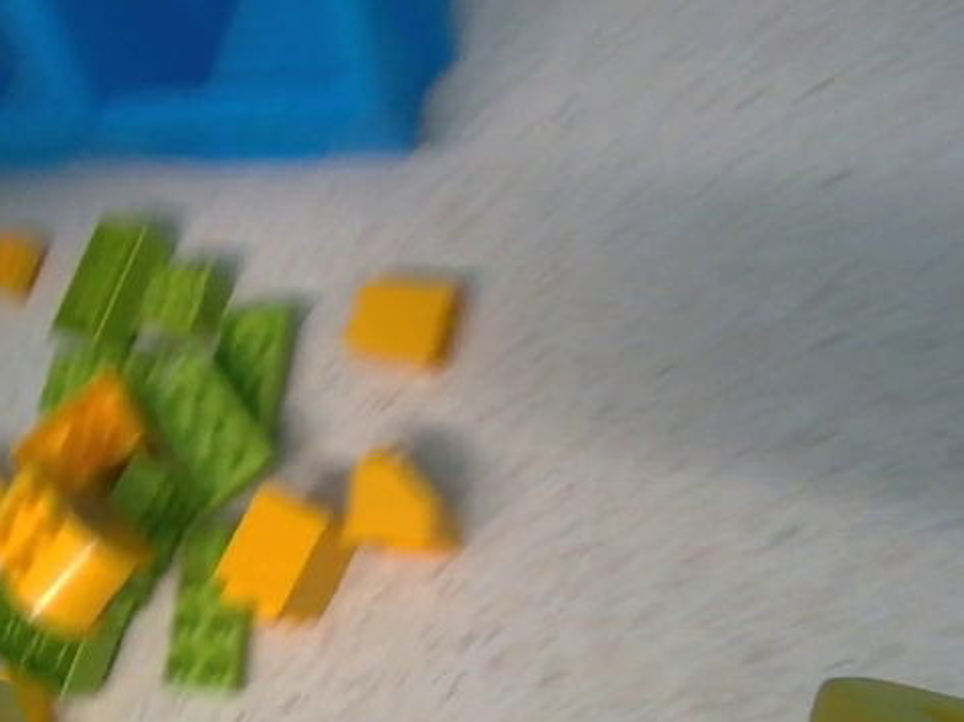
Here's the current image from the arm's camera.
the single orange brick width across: 4 centimetres
